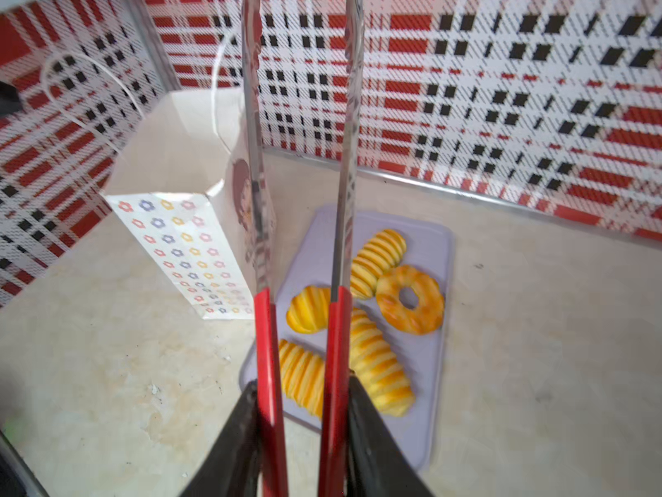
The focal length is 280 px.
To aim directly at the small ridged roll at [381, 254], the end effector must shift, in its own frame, down.
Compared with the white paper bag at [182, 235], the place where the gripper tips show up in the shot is lower.
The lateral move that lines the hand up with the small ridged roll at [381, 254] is 0.137m to the right.
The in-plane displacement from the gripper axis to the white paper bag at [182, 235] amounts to 0.133m to the left and 0.048m down.
